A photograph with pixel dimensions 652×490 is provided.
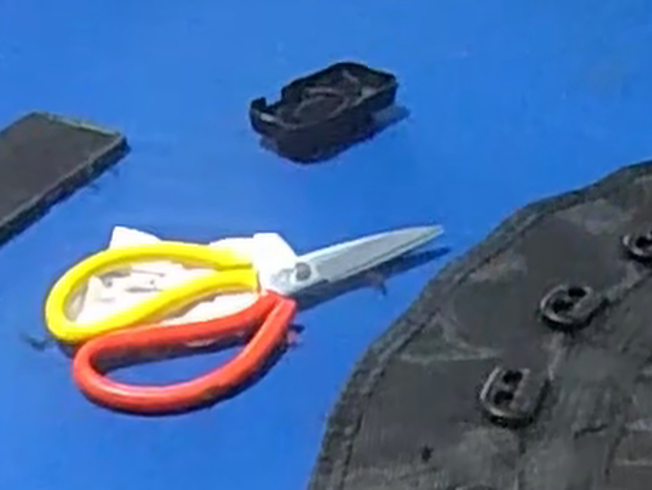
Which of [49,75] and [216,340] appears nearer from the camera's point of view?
[216,340]

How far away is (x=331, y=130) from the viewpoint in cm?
74.0

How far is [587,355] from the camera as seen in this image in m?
0.54

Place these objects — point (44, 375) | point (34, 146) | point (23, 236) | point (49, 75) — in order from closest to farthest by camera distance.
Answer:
point (44, 375) < point (23, 236) < point (34, 146) < point (49, 75)

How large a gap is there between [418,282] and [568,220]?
108 millimetres

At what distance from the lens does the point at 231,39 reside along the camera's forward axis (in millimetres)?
1018

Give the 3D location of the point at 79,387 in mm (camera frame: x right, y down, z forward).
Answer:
(-115, 66, 527)

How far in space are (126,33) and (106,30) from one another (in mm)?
19

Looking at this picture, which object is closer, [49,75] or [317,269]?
[317,269]

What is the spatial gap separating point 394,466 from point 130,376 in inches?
5.28

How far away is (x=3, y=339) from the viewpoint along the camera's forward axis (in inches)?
22.21

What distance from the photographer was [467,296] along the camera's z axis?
590 millimetres

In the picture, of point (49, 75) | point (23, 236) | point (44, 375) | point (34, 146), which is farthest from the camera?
point (49, 75)

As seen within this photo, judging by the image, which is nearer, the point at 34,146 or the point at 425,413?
the point at 425,413

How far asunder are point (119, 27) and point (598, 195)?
20.23 inches

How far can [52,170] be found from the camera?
26.71 inches

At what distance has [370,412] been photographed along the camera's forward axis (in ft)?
1.68

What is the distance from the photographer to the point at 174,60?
1.02m

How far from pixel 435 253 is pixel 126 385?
196 millimetres

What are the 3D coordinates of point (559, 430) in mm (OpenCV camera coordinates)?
(105, 83, 497)

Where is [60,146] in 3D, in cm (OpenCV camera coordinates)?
(-16.6, -6.2, 70.4)

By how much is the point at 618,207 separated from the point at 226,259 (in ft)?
0.78

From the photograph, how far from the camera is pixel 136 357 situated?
1.767 ft
